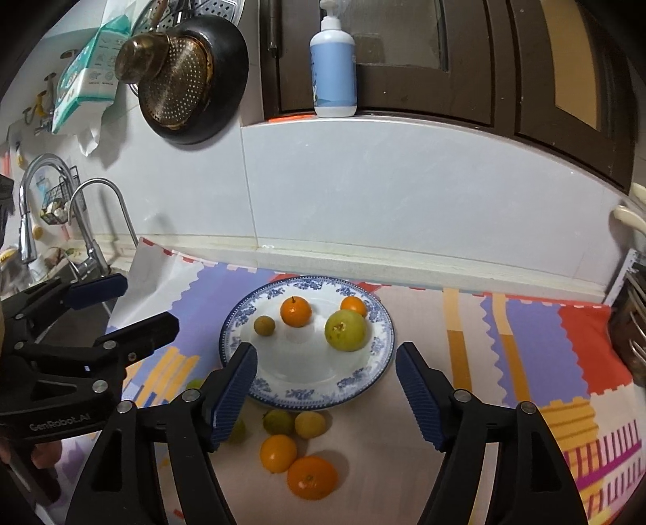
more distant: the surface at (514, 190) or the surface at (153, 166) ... The surface at (153, 166).
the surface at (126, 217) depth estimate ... 33.5 centimetres.
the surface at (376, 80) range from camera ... 27.8 centimetres.
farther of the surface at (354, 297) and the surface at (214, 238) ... The surface at (214, 238).
